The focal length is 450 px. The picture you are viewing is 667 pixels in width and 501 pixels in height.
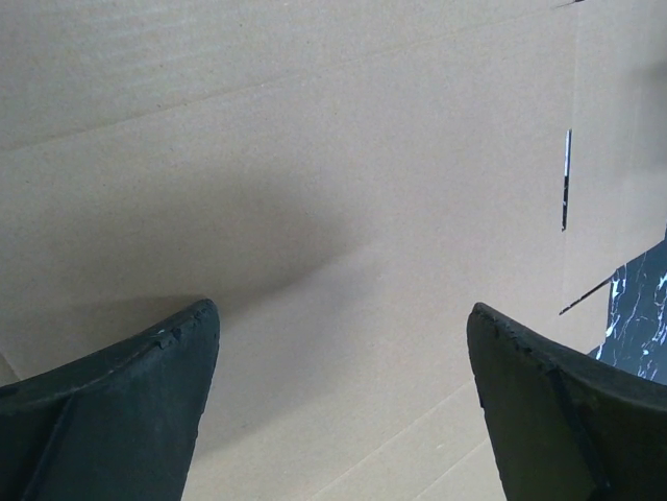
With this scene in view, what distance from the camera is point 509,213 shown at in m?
0.23

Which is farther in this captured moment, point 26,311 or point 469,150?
point 469,150

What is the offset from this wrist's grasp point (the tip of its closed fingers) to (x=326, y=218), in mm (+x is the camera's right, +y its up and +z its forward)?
(-5, 31, 16)

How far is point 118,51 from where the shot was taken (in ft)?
0.38

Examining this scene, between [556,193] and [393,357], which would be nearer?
[393,357]

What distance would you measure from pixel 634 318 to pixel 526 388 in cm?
34.1

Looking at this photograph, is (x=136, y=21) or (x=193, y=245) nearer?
(x=136, y=21)

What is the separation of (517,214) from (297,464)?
0.16 metres

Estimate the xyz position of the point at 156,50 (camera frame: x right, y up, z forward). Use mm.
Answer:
(-46, 53, 120)

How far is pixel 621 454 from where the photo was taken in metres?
0.06

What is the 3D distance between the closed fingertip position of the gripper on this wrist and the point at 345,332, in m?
0.04

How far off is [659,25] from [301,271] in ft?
0.83

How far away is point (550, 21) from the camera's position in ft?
0.65

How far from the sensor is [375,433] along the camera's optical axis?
0.22m

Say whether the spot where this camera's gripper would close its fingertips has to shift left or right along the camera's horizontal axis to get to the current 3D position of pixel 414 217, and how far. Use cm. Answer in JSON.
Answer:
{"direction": "right", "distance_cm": 3.2}

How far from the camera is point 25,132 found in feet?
0.36

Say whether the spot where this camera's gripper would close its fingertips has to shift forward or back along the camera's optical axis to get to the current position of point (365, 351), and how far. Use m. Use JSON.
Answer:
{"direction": "forward", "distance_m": 0.049}

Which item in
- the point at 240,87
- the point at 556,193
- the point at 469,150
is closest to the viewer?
the point at 240,87

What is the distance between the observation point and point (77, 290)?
0.418 ft

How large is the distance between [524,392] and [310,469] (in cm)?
13.6

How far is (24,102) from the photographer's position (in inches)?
4.27

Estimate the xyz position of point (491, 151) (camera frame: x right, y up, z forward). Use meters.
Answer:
(0.072, 0.045, 0.203)

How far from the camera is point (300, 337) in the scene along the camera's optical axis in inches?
6.93

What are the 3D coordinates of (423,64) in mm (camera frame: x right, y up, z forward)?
(34, 70, 168)

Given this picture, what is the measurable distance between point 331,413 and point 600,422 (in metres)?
0.14

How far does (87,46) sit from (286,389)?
0.13 meters

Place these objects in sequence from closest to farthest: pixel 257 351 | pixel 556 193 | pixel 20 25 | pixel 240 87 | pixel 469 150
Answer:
pixel 20 25, pixel 240 87, pixel 257 351, pixel 469 150, pixel 556 193
